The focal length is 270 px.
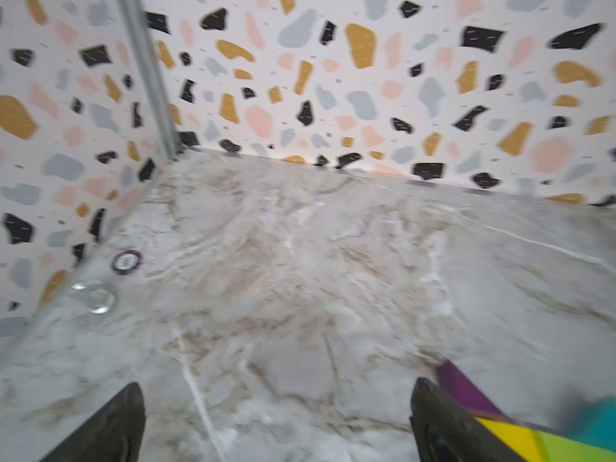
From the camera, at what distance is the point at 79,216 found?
394 millimetres

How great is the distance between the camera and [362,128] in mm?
516

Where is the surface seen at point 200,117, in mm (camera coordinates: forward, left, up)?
(533, 222, 215)

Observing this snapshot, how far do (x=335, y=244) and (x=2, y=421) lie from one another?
404 mm

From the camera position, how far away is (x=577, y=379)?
319 millimetres

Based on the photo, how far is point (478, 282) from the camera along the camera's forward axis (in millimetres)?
390

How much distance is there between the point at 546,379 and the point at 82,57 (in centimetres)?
70.6

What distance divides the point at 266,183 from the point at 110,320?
1.002ft

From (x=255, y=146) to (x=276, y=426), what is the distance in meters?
0.470

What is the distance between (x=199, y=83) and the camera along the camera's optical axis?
492 millimetres

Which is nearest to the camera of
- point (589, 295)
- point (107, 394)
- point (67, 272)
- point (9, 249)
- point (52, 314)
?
point (107, 394)

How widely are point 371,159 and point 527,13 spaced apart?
10.21 inches

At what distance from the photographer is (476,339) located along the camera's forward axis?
0.334 meters

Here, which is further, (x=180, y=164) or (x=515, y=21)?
(x=180, y=164)

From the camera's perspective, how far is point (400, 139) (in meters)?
0.523

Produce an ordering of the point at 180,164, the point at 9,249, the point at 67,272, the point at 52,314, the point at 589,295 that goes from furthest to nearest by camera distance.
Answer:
the point at 180,164 > the point at 589,295 > the point at 67,272 > the point at 9,249 > the point at 52,314

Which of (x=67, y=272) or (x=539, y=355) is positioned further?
(x=67, y=272)

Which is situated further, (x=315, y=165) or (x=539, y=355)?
(x=315, y=165)

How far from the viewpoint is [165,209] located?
413 mm

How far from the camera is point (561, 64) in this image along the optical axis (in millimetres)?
430

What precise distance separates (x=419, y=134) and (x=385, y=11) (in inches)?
7.46

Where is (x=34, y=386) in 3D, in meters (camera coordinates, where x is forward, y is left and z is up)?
(0.235, 0.277, -0.147)

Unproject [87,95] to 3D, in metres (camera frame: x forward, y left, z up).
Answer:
(0.385, 0.341, 0.196)
